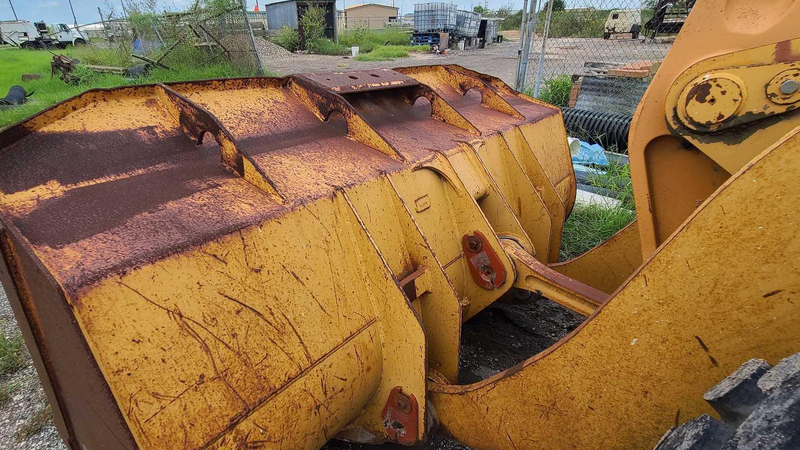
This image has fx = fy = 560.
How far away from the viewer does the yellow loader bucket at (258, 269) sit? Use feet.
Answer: 7.4 feet
